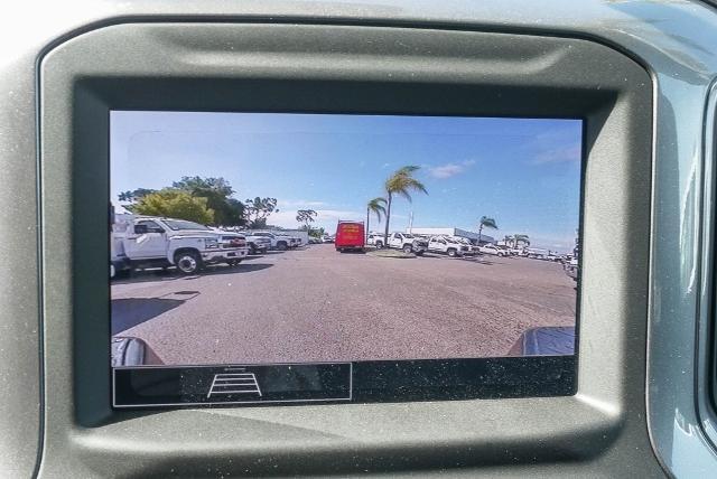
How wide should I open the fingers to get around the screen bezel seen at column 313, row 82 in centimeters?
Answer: The physical width of the screen bezel seen at column 313, row 82 comes out to 20.0 cm.
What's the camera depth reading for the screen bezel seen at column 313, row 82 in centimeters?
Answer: Measured from the camera, the screen bezel seen at column 313, row 82 is 20.6 cm away.
